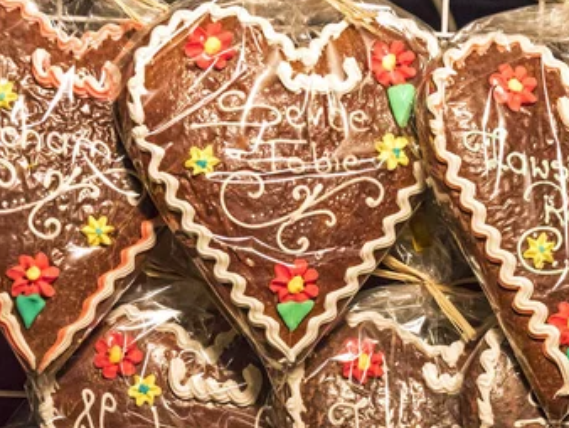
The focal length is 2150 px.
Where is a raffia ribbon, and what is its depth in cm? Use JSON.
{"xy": [435, 292], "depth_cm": 107.7}
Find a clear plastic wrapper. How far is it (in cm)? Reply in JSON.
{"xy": [278, 142], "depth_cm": 102.9}
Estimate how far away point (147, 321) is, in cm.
107.0
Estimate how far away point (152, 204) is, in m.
1.059
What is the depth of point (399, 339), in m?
1.058
